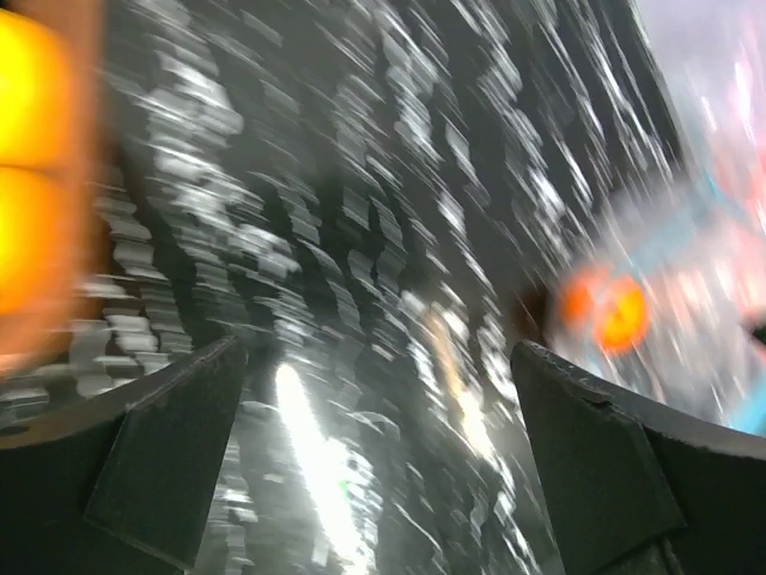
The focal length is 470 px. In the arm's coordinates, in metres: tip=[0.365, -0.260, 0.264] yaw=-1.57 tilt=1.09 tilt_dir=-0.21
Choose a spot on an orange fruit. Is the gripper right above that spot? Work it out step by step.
Orange fruit: at (36, 90)
Going straight down, the gripper lands at: (267, 366)
Offset right in the picture ≈ -0.141 m
Offset up in the picture ≈ 0.135 m
Picture right, in the arm's axes = (cos(yaw), sin(yaw)) = (cos(-1.57), sin(-1.57)) = (0.001, -1.000)
Picture up, in the arm's axes = (-sin(yaw), cos(yaw)) = (1.000, 0.001)
Move = offset right × picture right + offset up × picture up = -0.141 × (0.001, -1.000) + 0.135 × (1.000, 0.001) = (0.135, 0.141) m
Goal = tip + move = (0.365, -0.260) + (0.135, 0.141) = (0.500, -0.119) m
Length of the move = √(0.135² + 0.141²) = 0.195 m
Lined up (within 0.02 m)? 0.195 ≥ 0.02, so no
